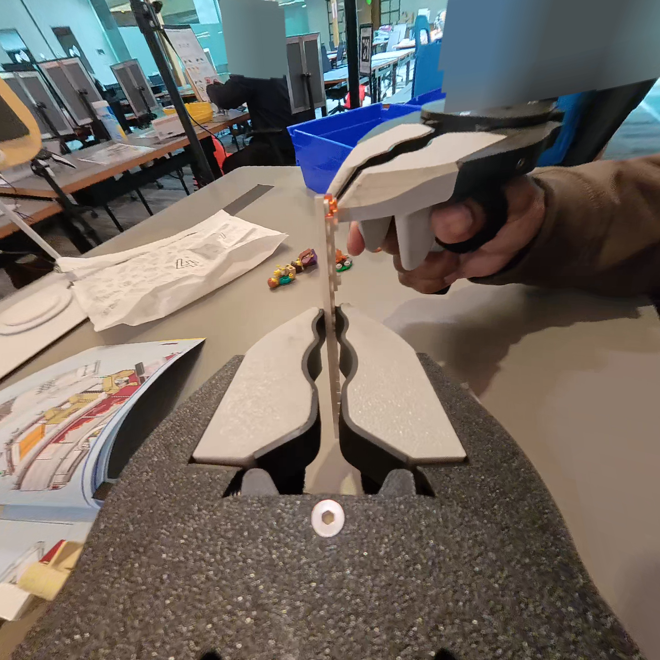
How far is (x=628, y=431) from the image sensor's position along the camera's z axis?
7.23 inches

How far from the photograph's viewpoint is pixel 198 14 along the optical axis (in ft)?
16.142

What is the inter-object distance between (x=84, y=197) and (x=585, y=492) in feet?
6.578

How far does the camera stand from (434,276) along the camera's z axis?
202 mm

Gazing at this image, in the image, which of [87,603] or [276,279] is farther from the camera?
[276,279]

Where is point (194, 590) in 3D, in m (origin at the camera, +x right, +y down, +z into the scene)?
(-0.020, 0.039, 0.042)

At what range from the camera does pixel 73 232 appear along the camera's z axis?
5.127ft

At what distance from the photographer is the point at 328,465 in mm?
192

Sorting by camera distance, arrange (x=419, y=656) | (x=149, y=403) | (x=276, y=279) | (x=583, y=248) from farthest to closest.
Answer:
(x=276, y=279), (x=149, y=403), (x=583, y=248), (x=419, y=656)

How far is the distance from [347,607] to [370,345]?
70 mm

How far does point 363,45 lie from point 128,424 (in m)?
3.202

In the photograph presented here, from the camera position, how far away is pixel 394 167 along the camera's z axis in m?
0.120

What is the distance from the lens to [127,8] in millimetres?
4523

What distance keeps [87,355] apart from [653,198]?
497mm

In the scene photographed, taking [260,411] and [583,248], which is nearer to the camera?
[260,411]

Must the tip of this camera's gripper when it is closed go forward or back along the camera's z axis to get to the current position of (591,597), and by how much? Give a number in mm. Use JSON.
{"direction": "back", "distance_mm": 100}

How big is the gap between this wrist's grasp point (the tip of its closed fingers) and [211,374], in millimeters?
169

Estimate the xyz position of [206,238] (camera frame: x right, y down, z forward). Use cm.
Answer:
(-19.4, -14.4, 43.6)

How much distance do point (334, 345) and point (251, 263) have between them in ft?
0.925

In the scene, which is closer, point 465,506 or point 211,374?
point 465,506

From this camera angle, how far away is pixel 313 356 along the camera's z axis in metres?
0.099

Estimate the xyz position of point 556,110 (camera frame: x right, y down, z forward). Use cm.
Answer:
(12.0, -11.7, 14.7)

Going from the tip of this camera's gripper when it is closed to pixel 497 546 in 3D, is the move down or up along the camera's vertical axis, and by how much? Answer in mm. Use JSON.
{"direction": "down", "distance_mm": 46}

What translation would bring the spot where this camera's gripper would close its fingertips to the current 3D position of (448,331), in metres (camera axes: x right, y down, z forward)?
(0.113, 0.011, 0.117)

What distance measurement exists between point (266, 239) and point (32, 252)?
1488mm

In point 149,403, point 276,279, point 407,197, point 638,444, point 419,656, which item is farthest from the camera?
point 276,279

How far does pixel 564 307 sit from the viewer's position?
26.4cm
